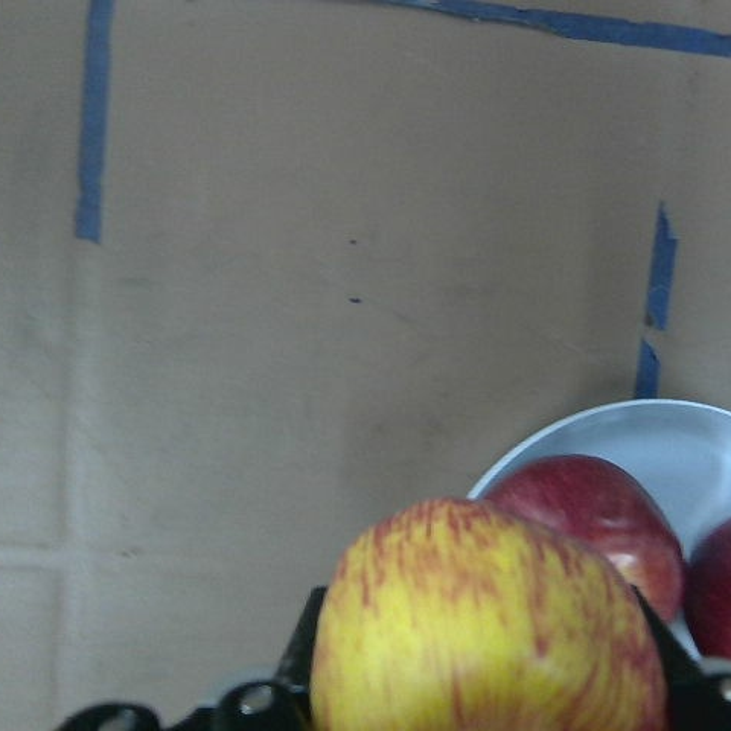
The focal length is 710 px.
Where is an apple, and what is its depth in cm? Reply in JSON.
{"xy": [469, 617], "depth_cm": 11.2}
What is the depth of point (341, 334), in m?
0.29
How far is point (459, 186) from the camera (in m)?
0.29
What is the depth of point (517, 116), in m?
0.29
